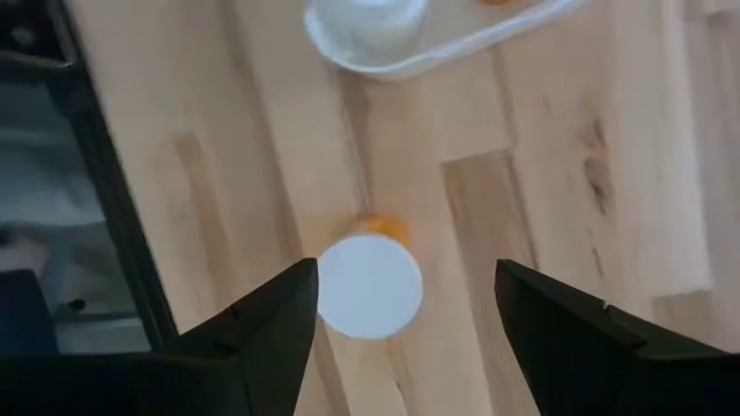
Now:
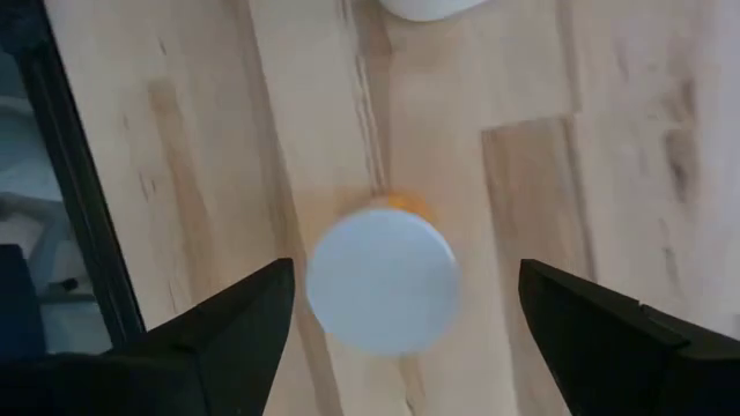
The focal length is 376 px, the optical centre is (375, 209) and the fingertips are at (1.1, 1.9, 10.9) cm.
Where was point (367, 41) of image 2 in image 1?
[348, 97]
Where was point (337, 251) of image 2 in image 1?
[334, 263]
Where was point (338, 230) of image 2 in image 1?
[334, 247]
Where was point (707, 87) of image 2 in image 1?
[612, 123]
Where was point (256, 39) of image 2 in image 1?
[260, 96]
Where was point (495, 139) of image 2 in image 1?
[453, 169]
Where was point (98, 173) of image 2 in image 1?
[137, 210]
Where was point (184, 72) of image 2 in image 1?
[204, 126]
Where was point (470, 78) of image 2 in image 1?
[429, 123]
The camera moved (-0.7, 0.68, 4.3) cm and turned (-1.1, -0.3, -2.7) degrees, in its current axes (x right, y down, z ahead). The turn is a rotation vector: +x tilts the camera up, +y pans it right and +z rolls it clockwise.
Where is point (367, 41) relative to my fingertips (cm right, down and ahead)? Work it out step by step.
Match in image 1: (348, 97)
Lens distortion: small
With the camera's turn undone = (348, 97) rotated by (1.1, 0.3, 2.7) degrees = (355, 88)
Parallax in y = 88 - 41 = 47 px
Pixels from centre = 88 - 209 = -121 px
Depth = (focal length * move down - pixels from centre * move ahead) / parallax = (376 * 0.68 - (-121) * 4.3) / 47 = (255.68 - (-520.3)) / 47 = 775.98 / 47 = 16.5 cm
Right of the camera = (x - centre x) * depth / focal length = (367 - 375) * 16.5 / 376 = -0.4 cm
Down from the camera = (y - centre y) * depth / focal length = (41 - 209) * 16.5 / 376 = -7.4 cm
From the fingertips = (right, down, depth) - fingertips = (-0.4, -7.4, 16.5) - (1.1, 1.9, 10.9) = (-1.5, -9.3, 5.6) cm
If I closed now, would that point be between the fingertips? no
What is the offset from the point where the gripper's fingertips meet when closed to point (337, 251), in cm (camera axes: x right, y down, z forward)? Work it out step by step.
Match in image 1: (334, 263)
Lens distortion: small
With the camera's turn undone = (334, 263) rotated by (1.1, 0.3, 2.7) degrees = (334, 254)
Parallax in x = 334 - 337 = -3 px, too small to triangulate
Depth: about 10.2 cm
Right of the camera = (x - centre x) * depth / focal length = (337 - 375) * 10.2 / 376 = -1.0 cm
Down from the camera = (y - centre y) * depth / focal length = (251 - 209) * 10.2 / 376 = 1.1 cm
From the fingertips = (right, down, depth) - fingertips = (-1.0, 1.1, 10.2) - (1.1, 1.9, 10.9) = (-2.1, -0.8, -0.7) cm
If I closed now, would that point be between the fingertips? maybe
